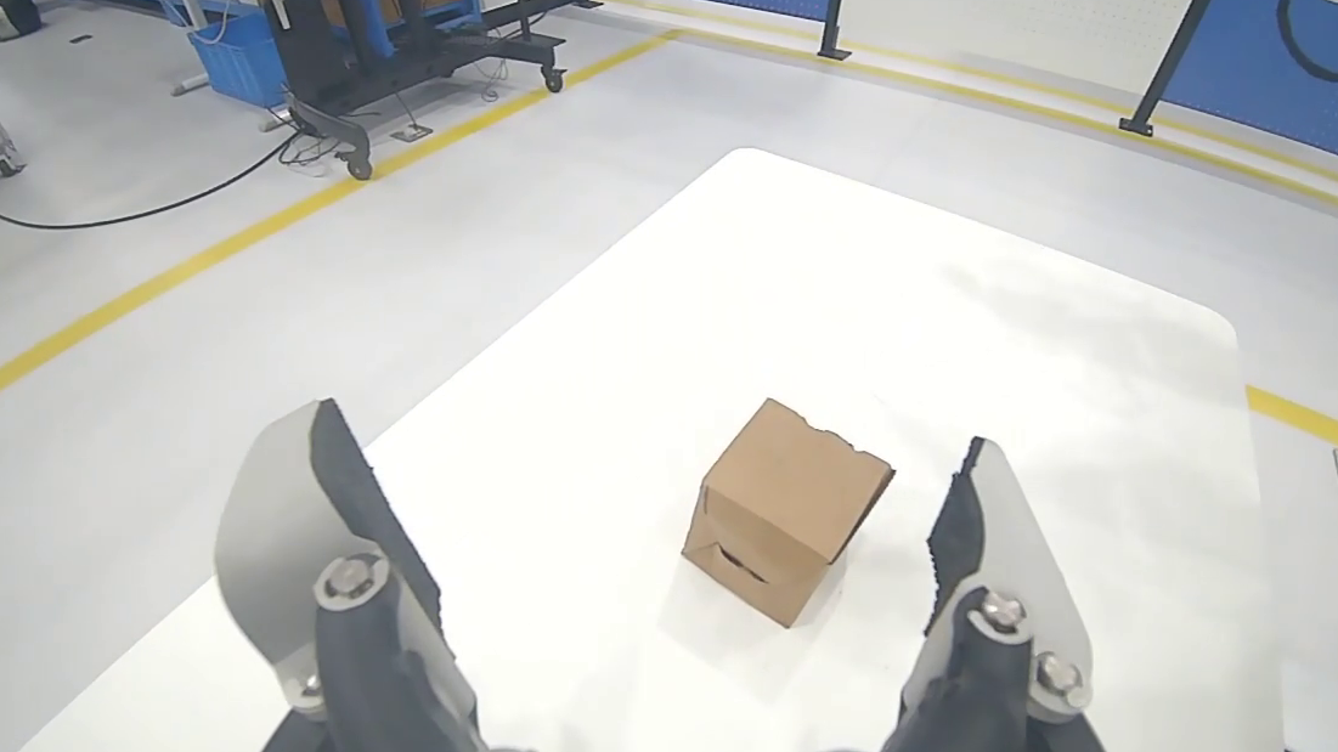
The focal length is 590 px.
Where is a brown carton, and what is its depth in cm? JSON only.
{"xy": [788, 491], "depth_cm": 30.6}
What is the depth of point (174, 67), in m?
2.606
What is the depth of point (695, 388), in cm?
46.5
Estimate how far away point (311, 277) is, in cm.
153.8
